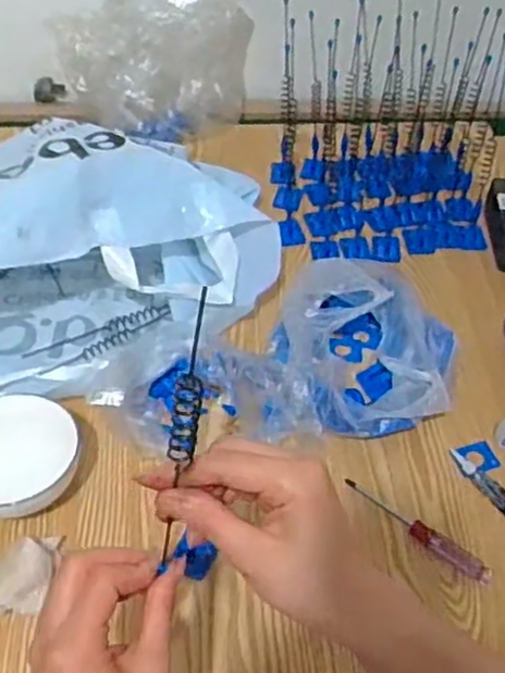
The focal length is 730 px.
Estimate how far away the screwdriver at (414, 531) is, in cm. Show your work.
Edges: (344, 481), (489, 579)
Real size across the view ≈ 15.3 cm
Size in pixels = √((489 − 344)² + (579 − 481)²) = 175 px
Depth = focal length × real size / size in pixels = 730 × 15.3 / 175 = 63.8 cm
